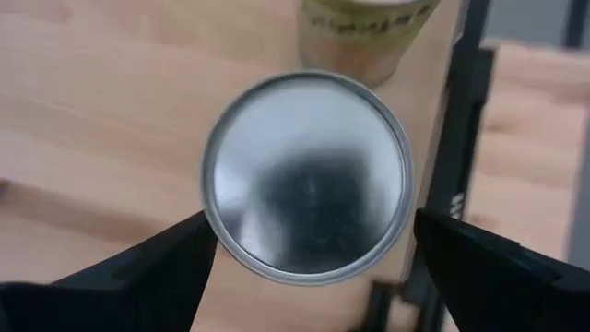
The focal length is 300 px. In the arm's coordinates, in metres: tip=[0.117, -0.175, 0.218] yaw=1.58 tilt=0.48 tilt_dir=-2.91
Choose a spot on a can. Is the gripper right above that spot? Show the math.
Can: at (308, 171)
Spot straight below the gripper: (322, 218)
Gap right in the image ≈ -0.004 m
Gap up in the image ≈ 0.016 m
Image right, in the arm's axes = (cos(yaw), sin(yaw)) = (cos(1.58), sin(1.58)) = (-0.009, 1.000)
Image up, in the arm's axes = (-sin(yaw), cos(yaw)) = (-1.000, -0.009)
Move = gap right × image right + gap up × image up = -0.004 × (-0.009, 1.000) + 0.016 × (-1.000, -0.009) = (-0.016, -0.004) m
Target = tip + move = (0.117, -0.175) + (-0.016, -0.004) = (0.101, -0.179) m
Distance to move = √((-0.016)² + (-0.004)²) = 0.016 m
Lined up (within 0.02 m)? 0.016 < 0.02, so yes
